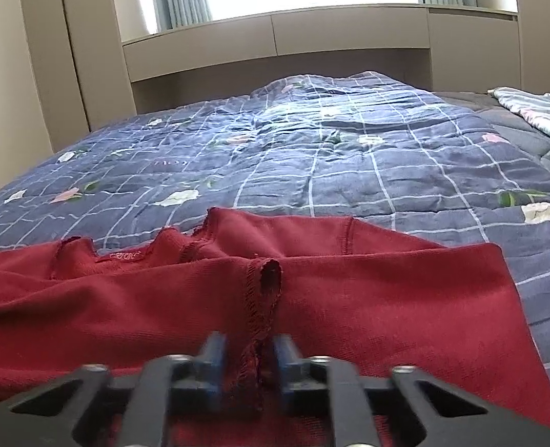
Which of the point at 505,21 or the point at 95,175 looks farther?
the point at 505,21

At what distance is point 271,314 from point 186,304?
0.04 m

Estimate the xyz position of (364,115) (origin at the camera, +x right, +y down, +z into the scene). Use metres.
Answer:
(0.162, -0.194, 0.658)

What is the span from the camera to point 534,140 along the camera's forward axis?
590 mm

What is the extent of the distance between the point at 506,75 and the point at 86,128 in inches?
81.57

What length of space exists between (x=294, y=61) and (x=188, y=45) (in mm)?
490

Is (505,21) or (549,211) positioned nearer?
(549,211)

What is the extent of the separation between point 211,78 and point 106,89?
1.708ft

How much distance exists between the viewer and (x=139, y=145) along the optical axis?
2.511 feet

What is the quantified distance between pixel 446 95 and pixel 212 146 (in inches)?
31.47

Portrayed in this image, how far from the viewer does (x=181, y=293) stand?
189 mm

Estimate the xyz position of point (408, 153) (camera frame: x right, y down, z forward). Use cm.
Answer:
(16.0, -8.6, 43.5)

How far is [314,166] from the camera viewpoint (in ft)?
1.40

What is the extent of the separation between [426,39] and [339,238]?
160.4cm

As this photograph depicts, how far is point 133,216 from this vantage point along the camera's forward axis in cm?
39.4

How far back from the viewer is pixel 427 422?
6.3 centimetres

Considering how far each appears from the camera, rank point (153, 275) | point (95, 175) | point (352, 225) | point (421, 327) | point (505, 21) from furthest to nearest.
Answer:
point (505, 21), point (95, 175), point (352, 225), point (153, 275), point (421, 327)

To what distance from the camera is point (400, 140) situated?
0.49m

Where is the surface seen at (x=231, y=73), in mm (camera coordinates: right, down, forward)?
(-201, -737, 1772)

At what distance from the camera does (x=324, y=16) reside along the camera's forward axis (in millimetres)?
1480

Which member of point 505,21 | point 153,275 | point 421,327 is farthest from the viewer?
point 505,21

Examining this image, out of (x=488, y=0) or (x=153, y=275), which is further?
(x=488, y=0)

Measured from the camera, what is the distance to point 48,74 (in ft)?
5.34
